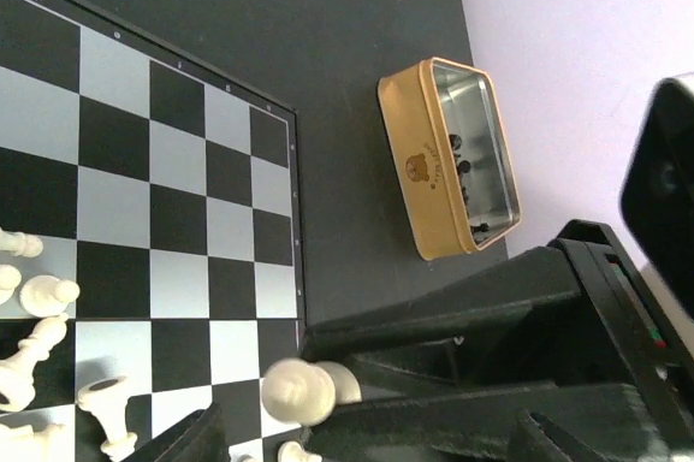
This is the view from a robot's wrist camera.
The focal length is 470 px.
What would you say the width of the white pawn @ x=47, y=295 is, in inches? Reply in plain English.
=> The white pawn @ x=47, y=295: about 0.6 in.
Distance from the white pawn @ x=47, y=295 to the board @ x=149, y=167, in inches? Reply in plain English.
=> Somewhere around 3.0 in.
Tell me how far into the scene the board sits, measured from the camera. Use inches. Reply in plain English.
=> About 8.7 in.
Range to the white pawn @ x=47, y=295, in inches? Reply in plain English.
=> Depth: 6.7 in.
